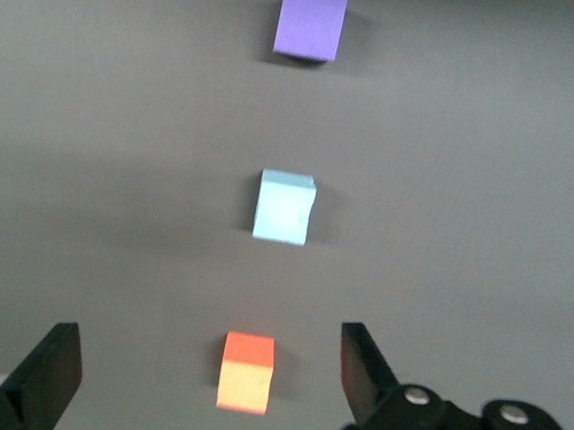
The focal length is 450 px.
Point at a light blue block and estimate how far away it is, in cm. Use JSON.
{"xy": [286, 192], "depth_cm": 46.5}
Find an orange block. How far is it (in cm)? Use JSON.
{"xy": [247, 366], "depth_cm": 51.7}
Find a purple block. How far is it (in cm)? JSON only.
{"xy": [311, 16], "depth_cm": 42.8}
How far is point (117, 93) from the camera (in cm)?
52.1
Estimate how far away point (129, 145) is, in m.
0.533
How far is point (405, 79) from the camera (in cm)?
48.9
